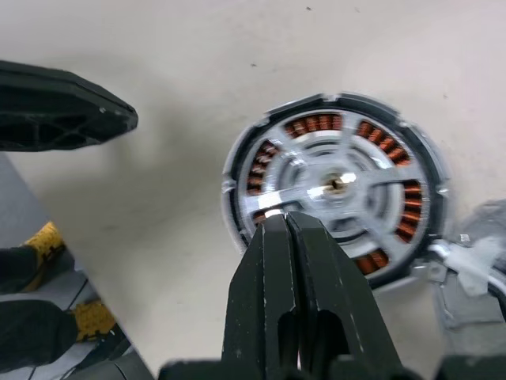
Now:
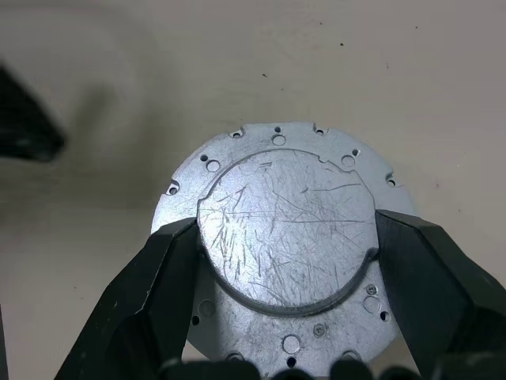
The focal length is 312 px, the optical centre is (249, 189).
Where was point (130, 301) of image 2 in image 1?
on the gripper
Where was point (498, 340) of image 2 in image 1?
on the gripper
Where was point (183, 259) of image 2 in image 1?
on the gripper
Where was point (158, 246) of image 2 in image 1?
on the gripper
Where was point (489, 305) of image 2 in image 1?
on the gripper
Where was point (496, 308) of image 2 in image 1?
on the gripper
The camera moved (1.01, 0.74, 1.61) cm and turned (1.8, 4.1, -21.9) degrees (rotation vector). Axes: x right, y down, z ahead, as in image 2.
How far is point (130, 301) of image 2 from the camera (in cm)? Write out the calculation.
Match in image 1: it moves with the camera, so can't triangulate
Depth by eye ≈ 6.2 cm
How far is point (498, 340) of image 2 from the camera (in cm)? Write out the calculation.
Match in image 1: it moves with the camera, so can't triangulate
Depth by eye ≈ 5.9 cm
